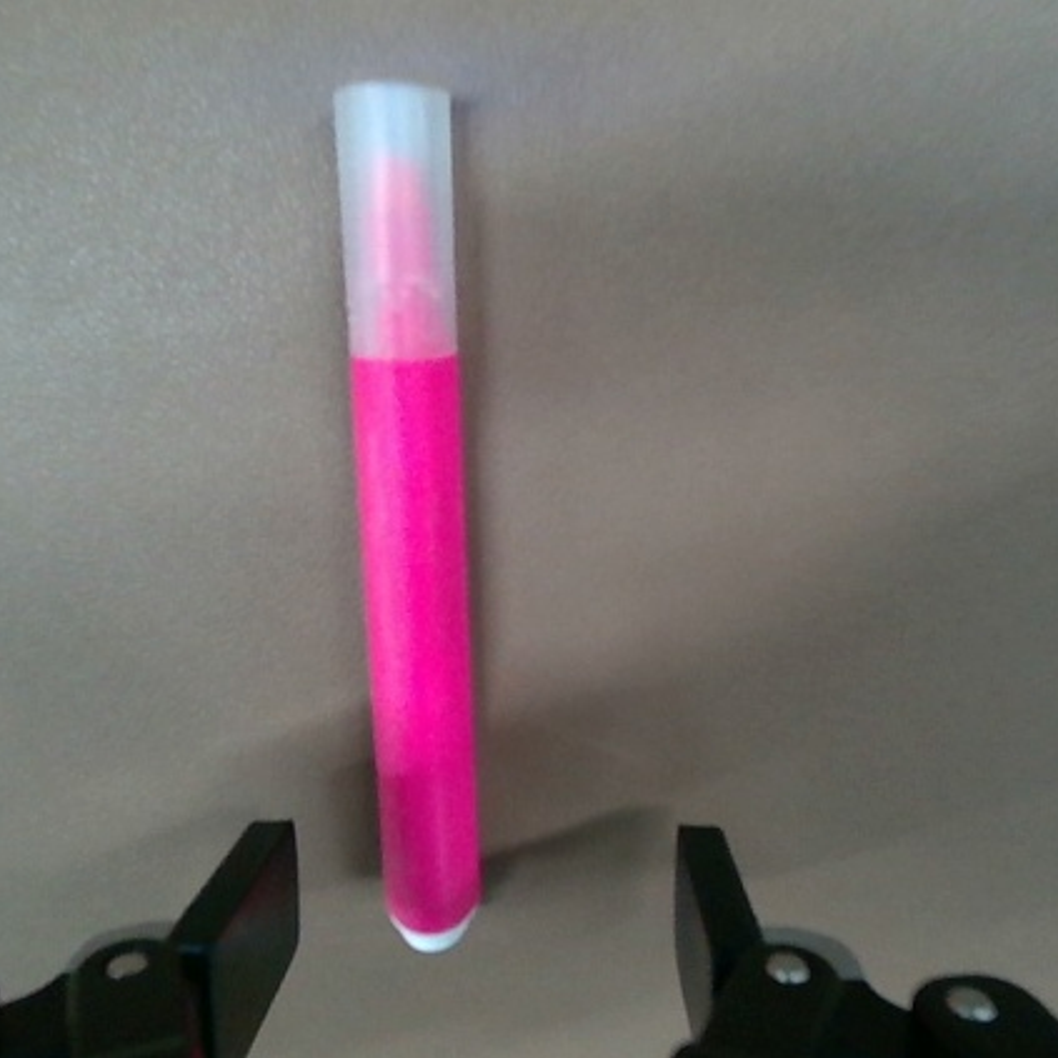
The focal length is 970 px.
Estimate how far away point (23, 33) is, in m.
0.128
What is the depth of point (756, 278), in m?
0.138
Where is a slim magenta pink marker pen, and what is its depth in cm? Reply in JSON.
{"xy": [391, 128], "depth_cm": 12.6}
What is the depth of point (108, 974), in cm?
11.1
